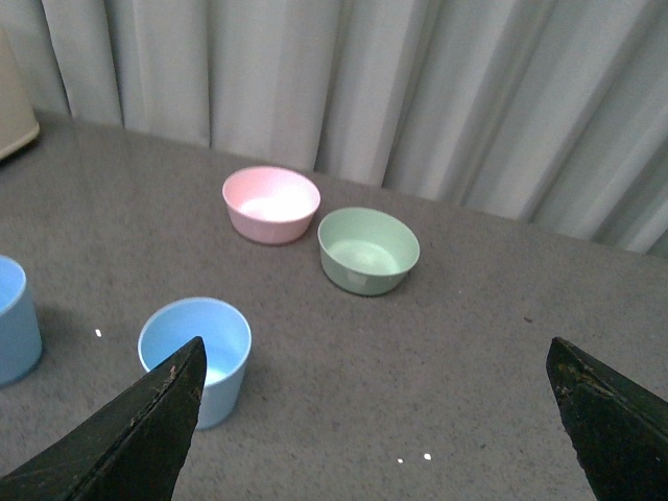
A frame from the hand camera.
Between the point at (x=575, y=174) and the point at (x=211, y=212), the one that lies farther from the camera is the point at (x=575, y=174).
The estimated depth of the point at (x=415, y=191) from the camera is 685mm.
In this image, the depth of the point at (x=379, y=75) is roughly 557mm.
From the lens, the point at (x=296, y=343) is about 401mm away.
